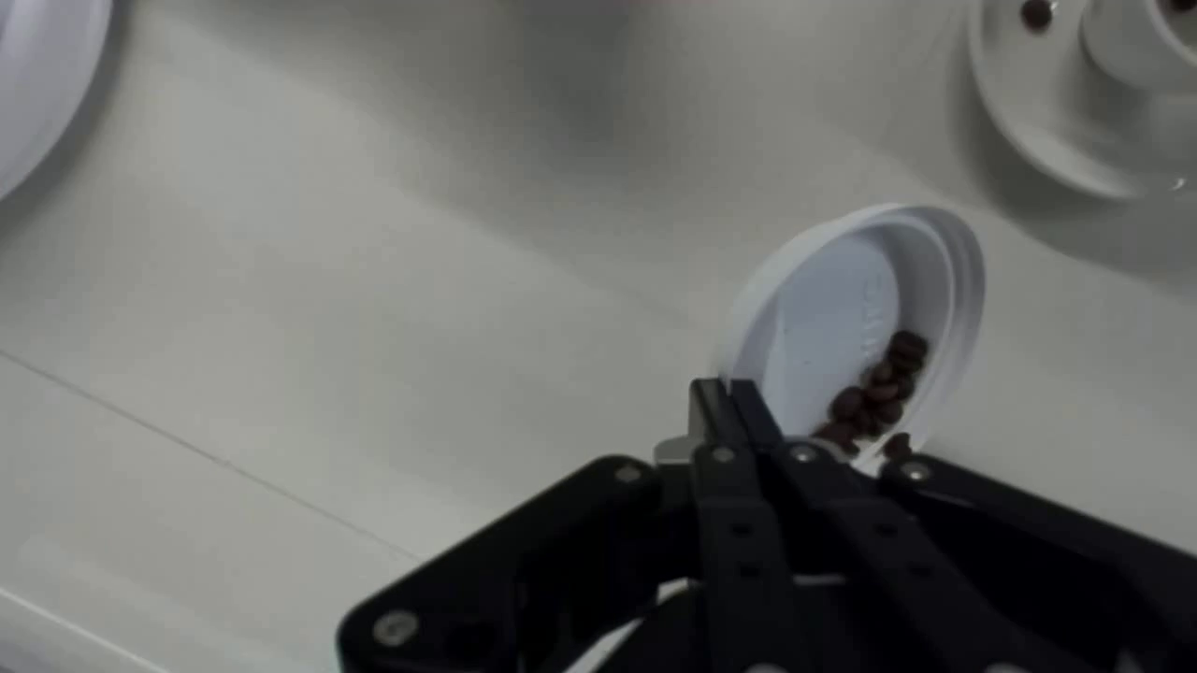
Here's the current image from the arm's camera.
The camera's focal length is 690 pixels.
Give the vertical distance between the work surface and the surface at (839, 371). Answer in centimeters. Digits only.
6.5

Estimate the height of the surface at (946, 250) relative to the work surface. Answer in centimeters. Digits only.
7.1

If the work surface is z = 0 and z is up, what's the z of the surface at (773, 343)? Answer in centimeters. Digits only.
7.9

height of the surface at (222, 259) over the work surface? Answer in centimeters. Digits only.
0.0

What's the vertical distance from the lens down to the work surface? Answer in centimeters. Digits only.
26.1

